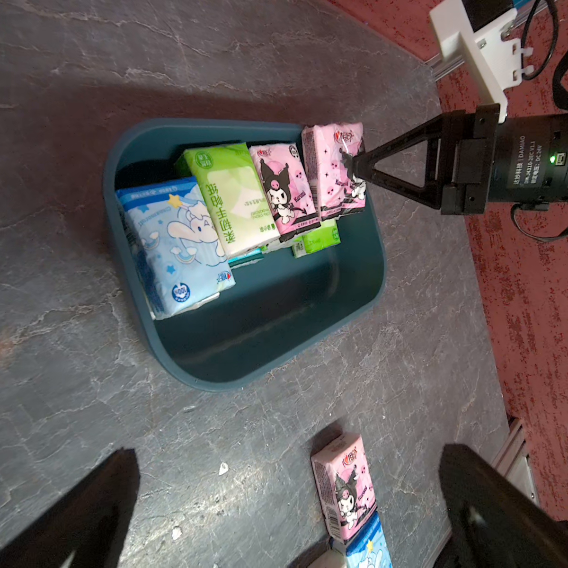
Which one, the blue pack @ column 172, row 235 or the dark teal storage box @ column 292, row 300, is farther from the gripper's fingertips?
The dark teal storage box.

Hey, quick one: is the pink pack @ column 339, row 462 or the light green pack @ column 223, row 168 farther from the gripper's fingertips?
The pink pack.

